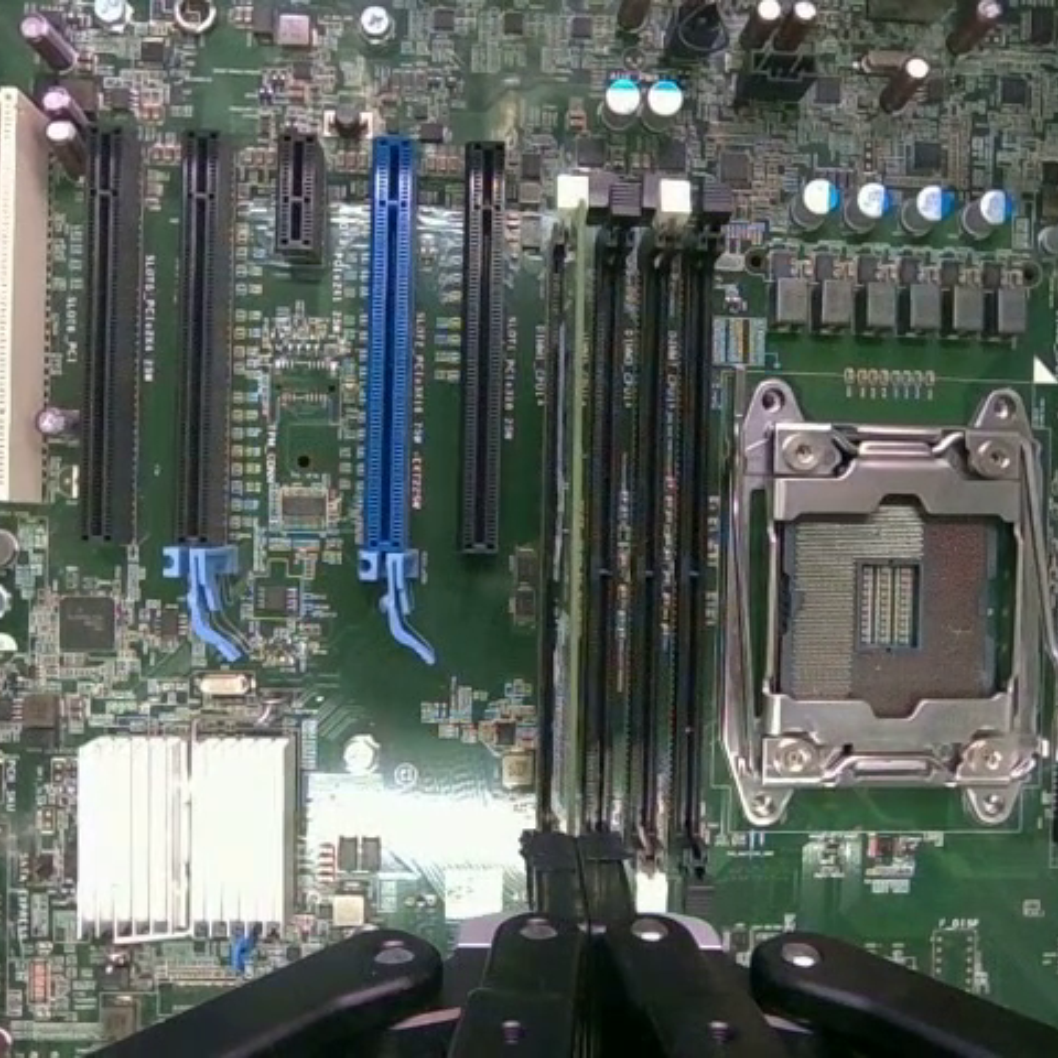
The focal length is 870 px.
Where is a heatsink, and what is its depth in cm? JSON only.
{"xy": [186, 821], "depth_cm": 18.8}
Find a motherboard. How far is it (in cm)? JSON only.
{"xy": [455, 428], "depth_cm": 19.8}
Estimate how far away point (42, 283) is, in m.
0.190
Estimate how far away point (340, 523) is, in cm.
19.7
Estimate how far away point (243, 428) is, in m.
0.196
